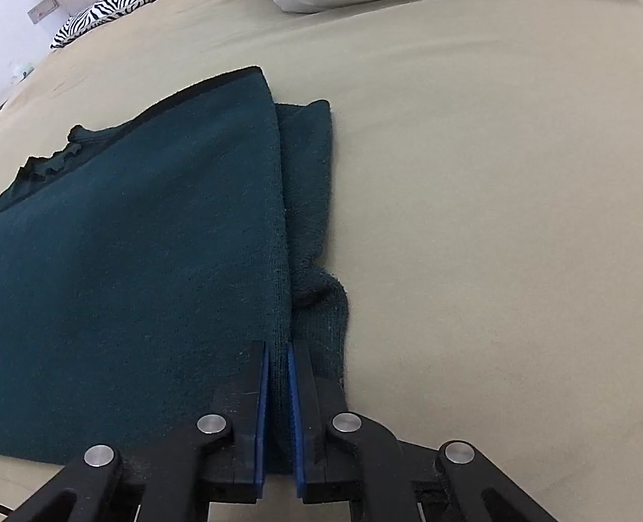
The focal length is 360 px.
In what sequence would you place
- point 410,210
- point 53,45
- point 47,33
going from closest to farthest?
point 410,210 < point 53,45 < point 47,33

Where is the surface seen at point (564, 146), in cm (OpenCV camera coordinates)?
(14.7, -6.6, 17.4)

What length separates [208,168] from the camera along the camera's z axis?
19.7 centimetres

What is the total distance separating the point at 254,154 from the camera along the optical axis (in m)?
0.20

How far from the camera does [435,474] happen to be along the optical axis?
66mm

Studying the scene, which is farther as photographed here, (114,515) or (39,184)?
(39,184)

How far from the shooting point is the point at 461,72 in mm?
230

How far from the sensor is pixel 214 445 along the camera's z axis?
0.07 metres

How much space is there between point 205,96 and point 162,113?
3.8cm

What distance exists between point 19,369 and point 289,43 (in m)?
0.35

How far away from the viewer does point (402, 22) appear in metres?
0.29

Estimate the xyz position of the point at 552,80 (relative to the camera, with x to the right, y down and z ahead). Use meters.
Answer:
(0.179, -0.133, 0.208)

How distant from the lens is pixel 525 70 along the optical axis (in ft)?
0.72

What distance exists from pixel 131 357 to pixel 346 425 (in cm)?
11.4

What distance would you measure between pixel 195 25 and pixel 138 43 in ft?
0.42

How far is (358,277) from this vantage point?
0.16 m

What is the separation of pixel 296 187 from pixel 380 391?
10.9cm

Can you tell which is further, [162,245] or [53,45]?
[53,45]

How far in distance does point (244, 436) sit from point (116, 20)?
126.9cm

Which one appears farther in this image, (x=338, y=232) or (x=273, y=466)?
(x=338, y=232)

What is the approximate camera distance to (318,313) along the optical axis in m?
0.15

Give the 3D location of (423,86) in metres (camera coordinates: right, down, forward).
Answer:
(0.073, -0.120, 0.226)

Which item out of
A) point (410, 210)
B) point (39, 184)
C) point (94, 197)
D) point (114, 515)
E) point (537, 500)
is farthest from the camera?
point (39, 184)
